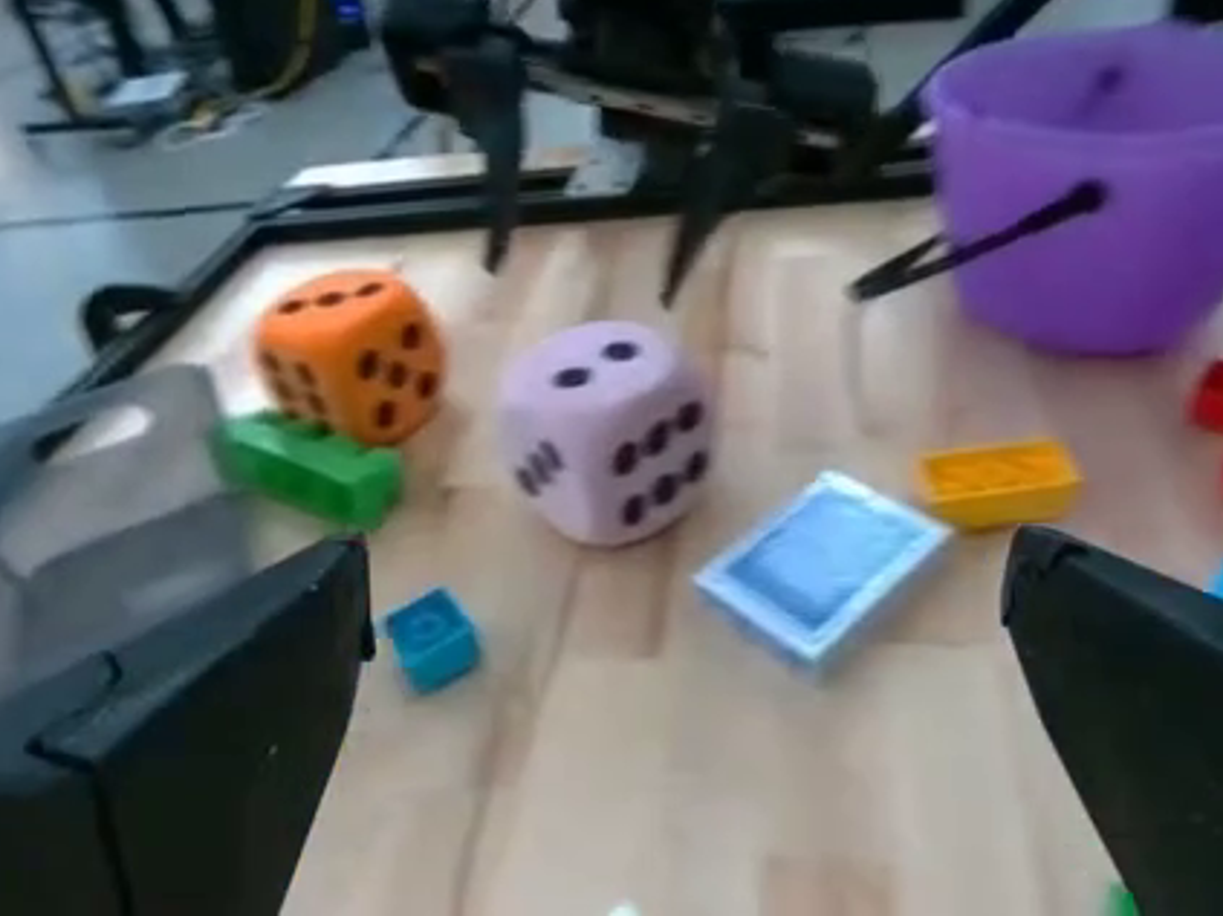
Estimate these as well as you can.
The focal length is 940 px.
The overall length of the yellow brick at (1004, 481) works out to 7.0 centimeters.
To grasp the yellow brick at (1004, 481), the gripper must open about 3.8 centimeters.
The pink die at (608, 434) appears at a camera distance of 40.4 centimeters.
